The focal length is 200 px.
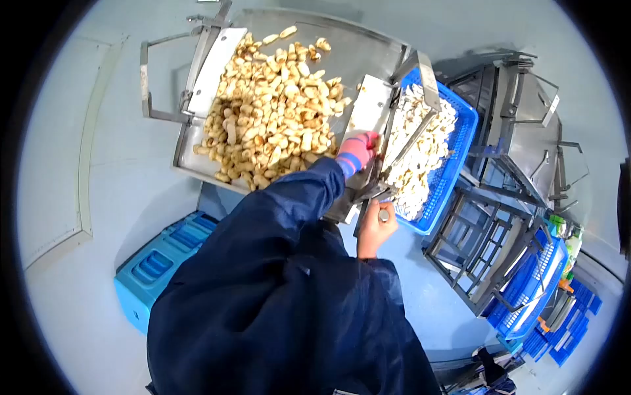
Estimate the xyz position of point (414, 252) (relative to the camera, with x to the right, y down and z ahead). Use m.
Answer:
(0.670, 0.325, 1.410)

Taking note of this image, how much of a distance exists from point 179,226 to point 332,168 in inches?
42.49

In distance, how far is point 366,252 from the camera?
37.9cm

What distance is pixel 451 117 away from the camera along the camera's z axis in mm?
686

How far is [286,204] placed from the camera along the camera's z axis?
0.33 metres

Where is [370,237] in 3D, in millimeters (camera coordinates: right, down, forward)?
(80, 51, 362)

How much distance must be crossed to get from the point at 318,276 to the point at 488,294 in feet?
3.31

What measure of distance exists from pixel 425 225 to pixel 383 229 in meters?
0.49

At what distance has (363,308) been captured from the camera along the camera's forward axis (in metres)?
0.21

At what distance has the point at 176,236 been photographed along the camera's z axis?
86.1 centimetres

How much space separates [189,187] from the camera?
1.06 metres

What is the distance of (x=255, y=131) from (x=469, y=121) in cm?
86.0

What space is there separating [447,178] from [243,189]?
0.75m

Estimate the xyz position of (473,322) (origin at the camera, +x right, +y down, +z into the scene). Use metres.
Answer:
(1.787, 1.372, 1.671)

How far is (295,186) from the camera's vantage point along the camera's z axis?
1.186ft

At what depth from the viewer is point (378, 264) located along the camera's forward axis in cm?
36.7

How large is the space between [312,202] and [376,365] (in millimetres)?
278

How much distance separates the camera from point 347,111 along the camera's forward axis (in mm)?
489
